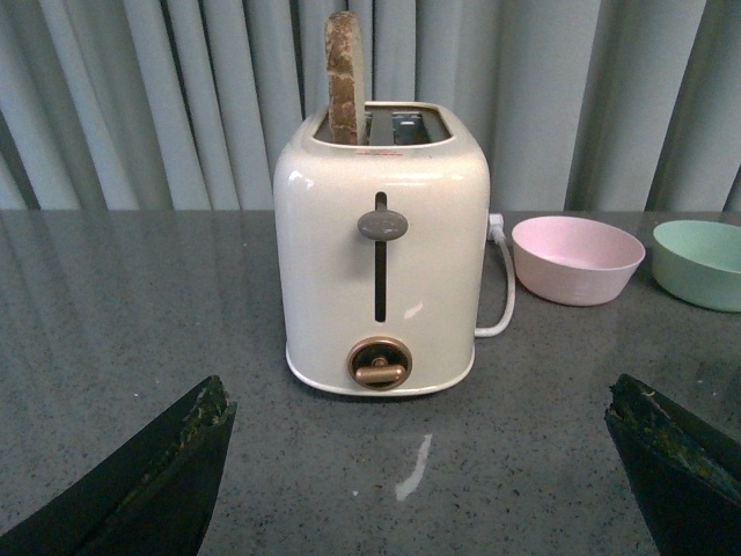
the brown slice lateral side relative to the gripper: Left
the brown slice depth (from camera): 278 mm
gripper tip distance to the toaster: 124 mm
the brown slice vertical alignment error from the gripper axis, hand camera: Up by 59 mm
